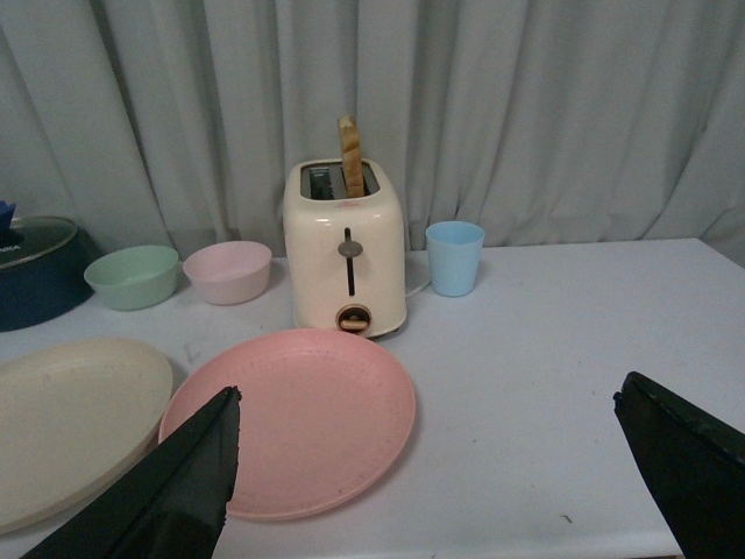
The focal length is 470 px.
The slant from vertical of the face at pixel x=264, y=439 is 89°.
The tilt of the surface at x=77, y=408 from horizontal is 1°.
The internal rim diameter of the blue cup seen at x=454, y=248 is 8.0 cm.
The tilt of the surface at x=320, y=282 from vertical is 0°.
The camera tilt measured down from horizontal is 29°.
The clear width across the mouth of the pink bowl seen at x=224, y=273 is 11.1 cm.
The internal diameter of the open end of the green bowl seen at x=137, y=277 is 11.4 cm.
